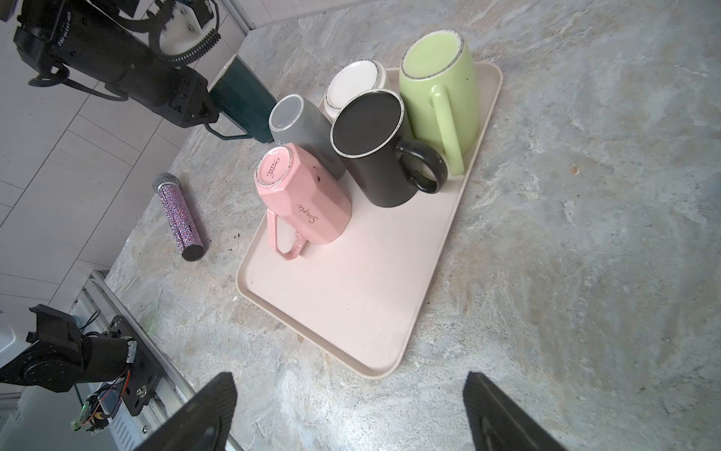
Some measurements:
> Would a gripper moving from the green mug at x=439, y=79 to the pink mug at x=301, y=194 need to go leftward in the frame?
yes
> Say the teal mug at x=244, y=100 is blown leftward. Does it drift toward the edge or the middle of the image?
the edge
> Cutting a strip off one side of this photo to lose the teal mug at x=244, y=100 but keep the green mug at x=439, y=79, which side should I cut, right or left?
left
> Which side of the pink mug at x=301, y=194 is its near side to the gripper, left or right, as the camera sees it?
right
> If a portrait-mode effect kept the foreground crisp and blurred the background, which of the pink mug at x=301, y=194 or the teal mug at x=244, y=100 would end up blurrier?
the teal mug
